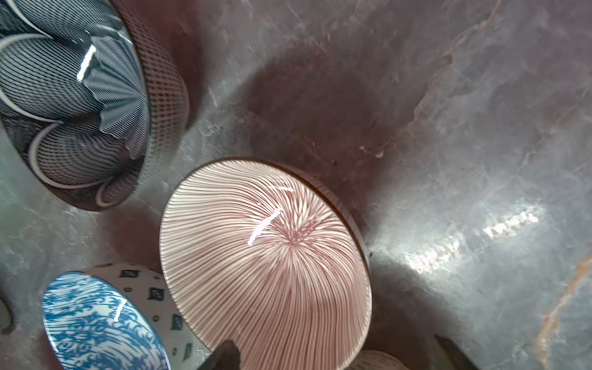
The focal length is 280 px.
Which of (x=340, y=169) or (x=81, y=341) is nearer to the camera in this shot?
(x=340, y=169)

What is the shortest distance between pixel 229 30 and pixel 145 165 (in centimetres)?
9.0

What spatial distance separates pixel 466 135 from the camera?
137 mm

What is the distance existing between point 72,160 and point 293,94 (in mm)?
143

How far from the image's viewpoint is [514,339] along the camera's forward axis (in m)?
0.148

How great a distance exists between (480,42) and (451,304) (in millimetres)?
137

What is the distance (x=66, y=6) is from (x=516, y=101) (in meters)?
0.238

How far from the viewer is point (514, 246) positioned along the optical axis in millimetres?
138

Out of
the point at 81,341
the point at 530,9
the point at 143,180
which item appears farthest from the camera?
the point at 81,341

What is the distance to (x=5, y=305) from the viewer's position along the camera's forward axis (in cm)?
38.0

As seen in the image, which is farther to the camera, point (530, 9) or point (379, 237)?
point (379, 237)

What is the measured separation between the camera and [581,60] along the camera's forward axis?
0.365ft

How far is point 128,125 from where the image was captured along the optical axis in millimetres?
207

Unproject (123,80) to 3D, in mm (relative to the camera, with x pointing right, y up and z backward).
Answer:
(-110, 63, -202)

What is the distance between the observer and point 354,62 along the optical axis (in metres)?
0.153

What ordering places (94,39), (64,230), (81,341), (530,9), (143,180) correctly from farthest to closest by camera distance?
(64,230), (81,341), (94,39), (143,180), (530,9)

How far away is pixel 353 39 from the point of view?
0.494ft

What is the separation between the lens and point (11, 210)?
323 mm

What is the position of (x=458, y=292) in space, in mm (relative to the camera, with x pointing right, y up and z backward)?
(99, -61, -156)

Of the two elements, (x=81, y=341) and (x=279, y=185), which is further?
(x=81, y=341)

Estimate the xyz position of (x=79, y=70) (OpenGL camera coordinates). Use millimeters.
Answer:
(-134, 67, -198)

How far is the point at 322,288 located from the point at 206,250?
7.4 cm

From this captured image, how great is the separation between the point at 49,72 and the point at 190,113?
0.078m
